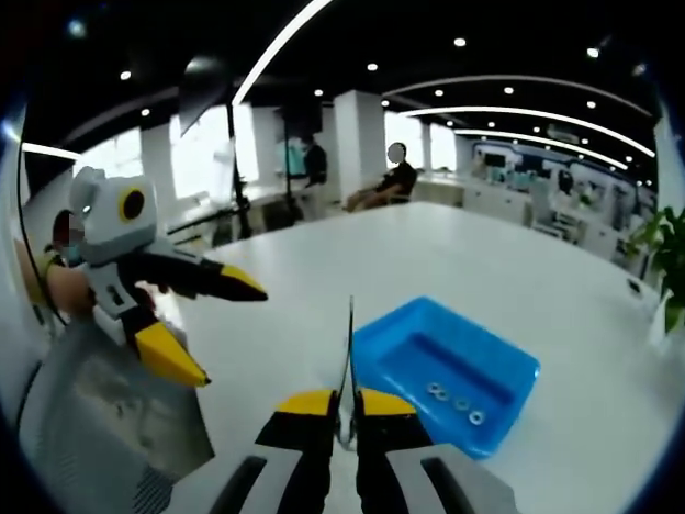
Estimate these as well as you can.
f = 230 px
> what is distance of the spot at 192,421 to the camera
It's 16.4 centimeters away.
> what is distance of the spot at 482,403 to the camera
It's 16.8 centimeters away.
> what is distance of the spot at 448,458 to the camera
It's 4.0 centimeters away.
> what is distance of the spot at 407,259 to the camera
It's 50.9 centimeters away.
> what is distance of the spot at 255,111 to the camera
It's 348.7 centimeters away.
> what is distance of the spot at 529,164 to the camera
It's 368.4 centimeters away.
